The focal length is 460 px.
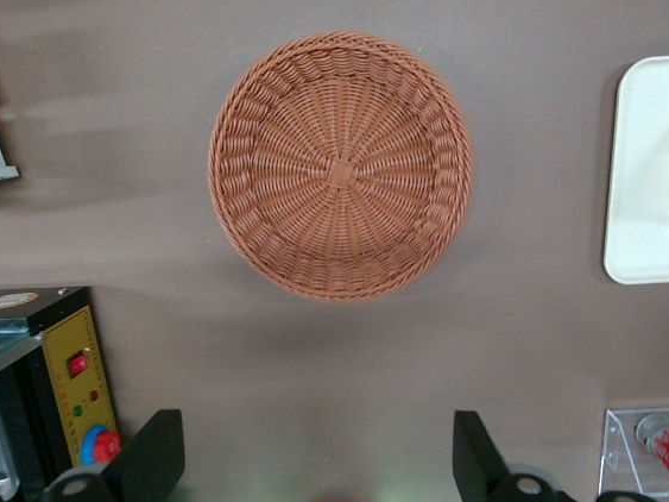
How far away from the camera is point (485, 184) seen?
559 mm

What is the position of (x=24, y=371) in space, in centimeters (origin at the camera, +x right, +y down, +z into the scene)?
(-34.0, 13.3, 51.4)

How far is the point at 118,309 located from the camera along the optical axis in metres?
0.633

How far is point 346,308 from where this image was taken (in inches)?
23.98

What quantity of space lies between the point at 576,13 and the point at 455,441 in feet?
1.786

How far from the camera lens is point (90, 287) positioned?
0.628m

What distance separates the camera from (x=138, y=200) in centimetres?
59.5

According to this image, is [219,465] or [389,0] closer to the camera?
[389,0]

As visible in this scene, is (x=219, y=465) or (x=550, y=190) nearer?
(x=550, y=190)

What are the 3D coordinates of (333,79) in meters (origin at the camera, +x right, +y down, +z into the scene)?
(-0.001, -0.194, 0.531)

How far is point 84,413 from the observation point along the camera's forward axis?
23.44 inches

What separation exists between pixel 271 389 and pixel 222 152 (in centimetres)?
32.9

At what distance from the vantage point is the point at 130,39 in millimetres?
552

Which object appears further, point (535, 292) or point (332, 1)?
point (535, 292)

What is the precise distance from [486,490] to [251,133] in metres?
0.494

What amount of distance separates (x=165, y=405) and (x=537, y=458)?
1.787ft

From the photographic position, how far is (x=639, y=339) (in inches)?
23.25
